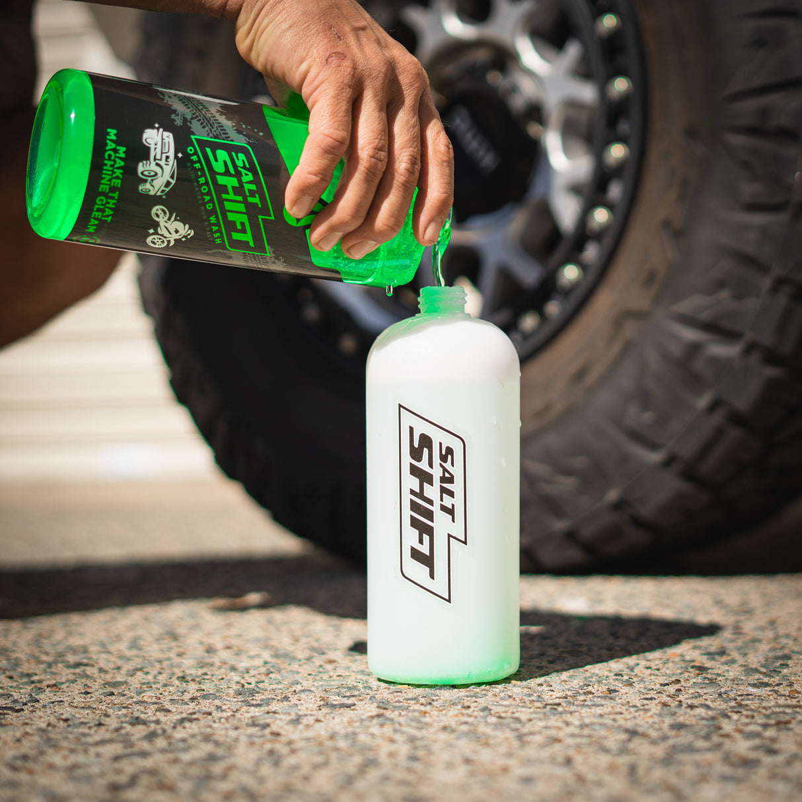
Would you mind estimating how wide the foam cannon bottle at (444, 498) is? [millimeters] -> 82mm
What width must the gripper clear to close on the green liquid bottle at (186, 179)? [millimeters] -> 91mm
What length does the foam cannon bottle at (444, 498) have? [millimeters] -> 215mm
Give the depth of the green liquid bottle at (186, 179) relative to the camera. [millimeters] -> 698mm
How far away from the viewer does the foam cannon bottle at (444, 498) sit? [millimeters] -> 696mm
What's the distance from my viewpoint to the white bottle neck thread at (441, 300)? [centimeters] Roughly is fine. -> 70cm
